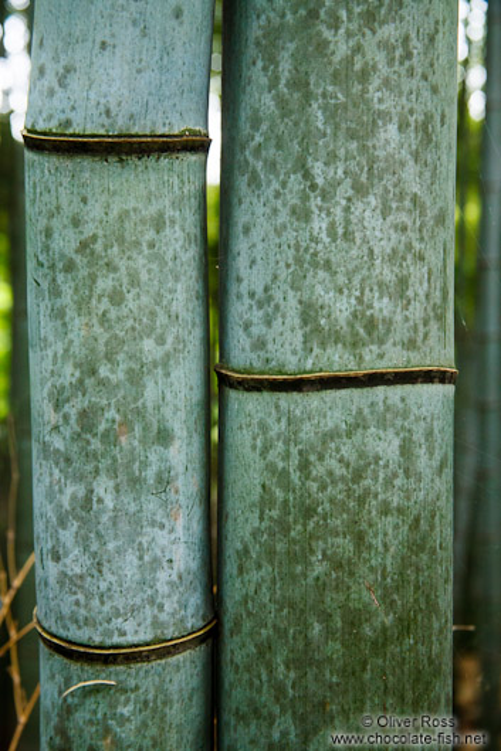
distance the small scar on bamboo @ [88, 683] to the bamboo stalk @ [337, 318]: 222 mm.
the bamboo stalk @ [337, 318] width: 113 mm.
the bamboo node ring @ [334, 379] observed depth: 470 mm.
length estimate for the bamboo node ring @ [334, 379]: 117 mm.
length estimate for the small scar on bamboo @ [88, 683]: 28 mm.
